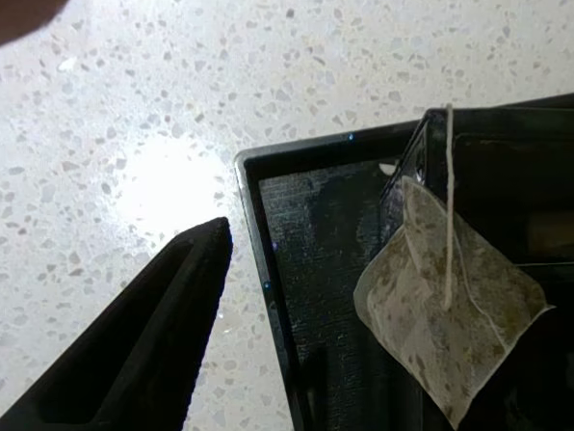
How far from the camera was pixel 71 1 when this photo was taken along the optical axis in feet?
0.793

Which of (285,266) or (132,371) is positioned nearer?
(132,371)

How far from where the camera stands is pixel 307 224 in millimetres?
223

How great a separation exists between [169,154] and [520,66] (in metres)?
0.136

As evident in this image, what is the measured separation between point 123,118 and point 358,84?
83mm

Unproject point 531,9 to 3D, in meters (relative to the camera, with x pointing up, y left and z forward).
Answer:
(0.082, -0.096, 0.236)

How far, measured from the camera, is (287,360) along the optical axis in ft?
0.690

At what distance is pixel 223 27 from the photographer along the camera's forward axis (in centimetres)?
23.7

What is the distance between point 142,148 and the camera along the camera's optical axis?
0.751 feet

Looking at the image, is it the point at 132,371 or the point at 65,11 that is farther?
the point at 65,11

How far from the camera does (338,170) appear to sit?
0.735 ft

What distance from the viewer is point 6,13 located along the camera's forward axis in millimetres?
242

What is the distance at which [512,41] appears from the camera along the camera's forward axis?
0.770ft

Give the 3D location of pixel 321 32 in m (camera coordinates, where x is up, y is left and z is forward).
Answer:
(0.067, -0.013, 0.235)

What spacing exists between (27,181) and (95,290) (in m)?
0.044

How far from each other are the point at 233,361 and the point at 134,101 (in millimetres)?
97
